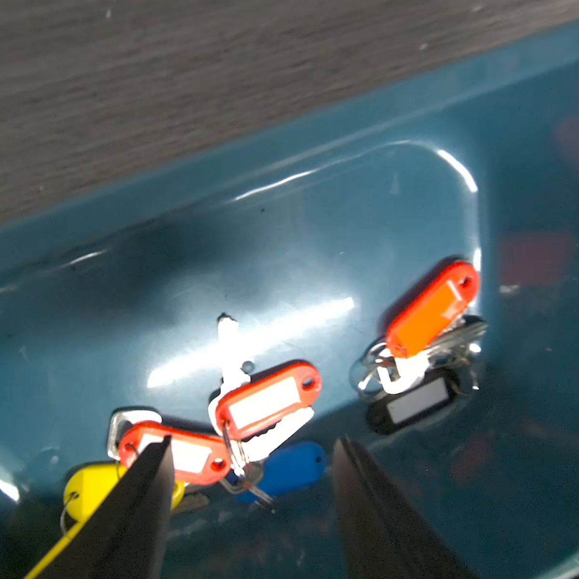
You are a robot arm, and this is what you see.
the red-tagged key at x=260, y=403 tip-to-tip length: 1.8in.
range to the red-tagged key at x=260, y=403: 5.3in.
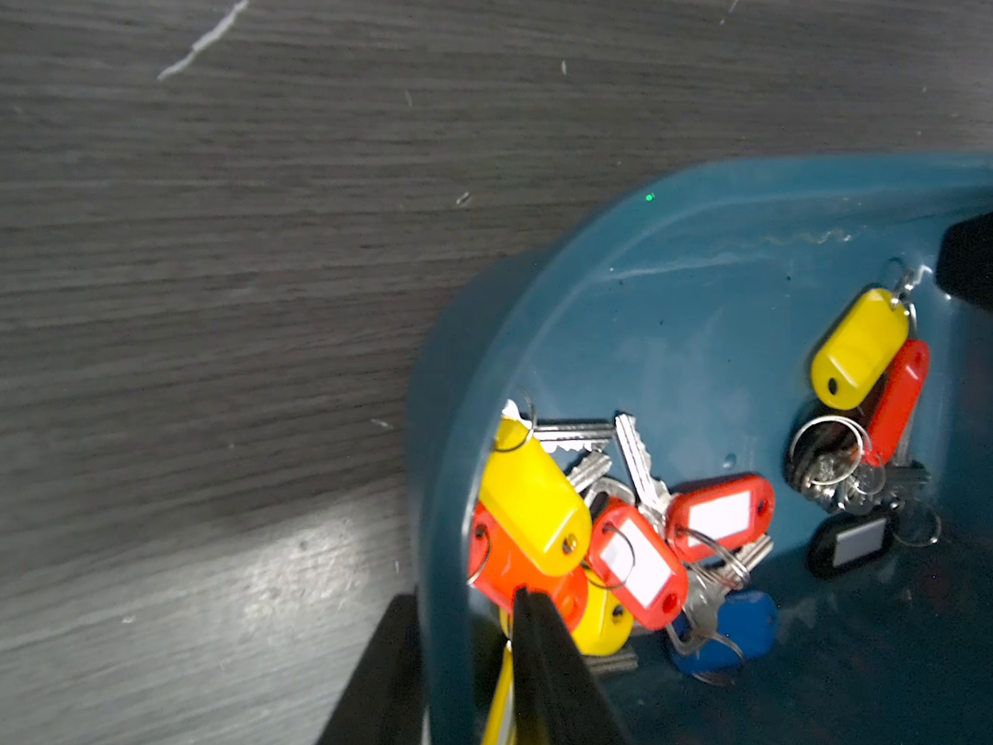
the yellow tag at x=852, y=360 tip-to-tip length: 1.6in.
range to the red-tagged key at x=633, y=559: 5.1in.
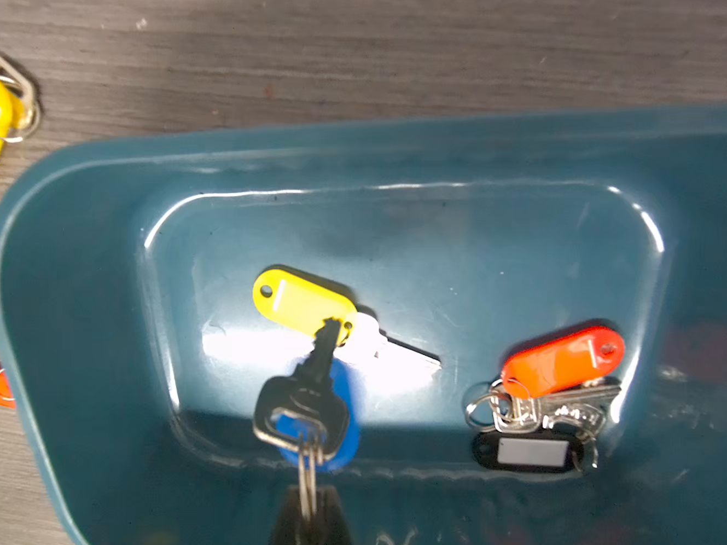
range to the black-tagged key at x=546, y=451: 6.7in.
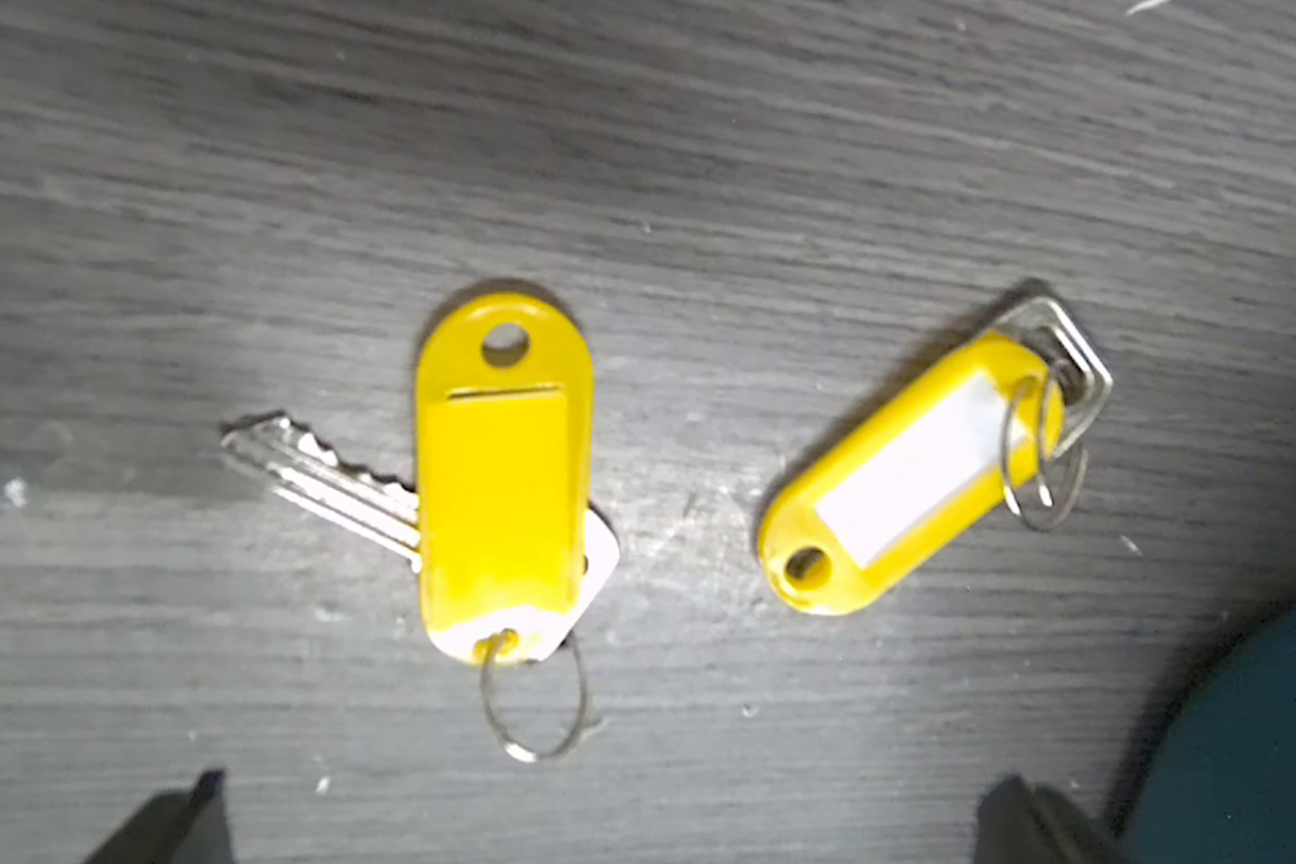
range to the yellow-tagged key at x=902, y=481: 5.5in.
